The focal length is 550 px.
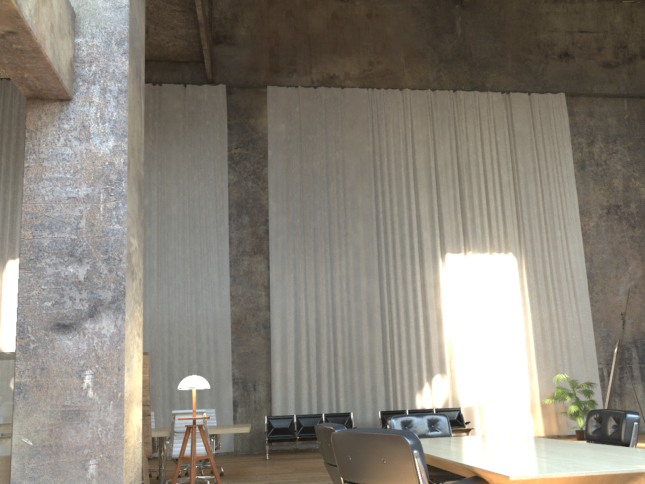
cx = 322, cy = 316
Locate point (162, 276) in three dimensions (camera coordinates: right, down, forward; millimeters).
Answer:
(-3586, -892, 12382)

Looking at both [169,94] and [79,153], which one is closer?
[79,153]

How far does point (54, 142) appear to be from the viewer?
403cm

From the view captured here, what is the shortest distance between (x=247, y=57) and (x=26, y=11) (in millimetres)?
11330

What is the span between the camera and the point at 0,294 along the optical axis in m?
11.9

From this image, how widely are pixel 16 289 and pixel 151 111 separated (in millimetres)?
5066

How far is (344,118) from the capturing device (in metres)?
13.5

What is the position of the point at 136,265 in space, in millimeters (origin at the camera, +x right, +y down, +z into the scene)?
(-1445, -398, 4297)

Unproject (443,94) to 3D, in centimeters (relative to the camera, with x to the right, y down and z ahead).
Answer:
(305, -558, 1391)

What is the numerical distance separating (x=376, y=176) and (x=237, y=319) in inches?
187

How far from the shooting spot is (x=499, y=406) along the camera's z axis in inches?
502

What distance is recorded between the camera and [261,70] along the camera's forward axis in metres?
13.6

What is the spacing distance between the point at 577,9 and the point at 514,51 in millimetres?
2342

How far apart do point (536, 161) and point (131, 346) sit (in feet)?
41.6

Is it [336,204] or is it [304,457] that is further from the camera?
[336,204]

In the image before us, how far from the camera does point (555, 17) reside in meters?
14.8

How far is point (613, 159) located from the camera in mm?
14342

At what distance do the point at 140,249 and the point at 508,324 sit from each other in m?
10.5

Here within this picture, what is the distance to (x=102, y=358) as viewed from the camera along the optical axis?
151 inches

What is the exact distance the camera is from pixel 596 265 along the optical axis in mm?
13812

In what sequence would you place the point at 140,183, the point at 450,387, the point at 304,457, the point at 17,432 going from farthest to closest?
the point at 450,387 → the point at 304,457 → the point at 140,183 → the point at 17,432

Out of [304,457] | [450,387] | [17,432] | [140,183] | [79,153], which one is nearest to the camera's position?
[17,432]
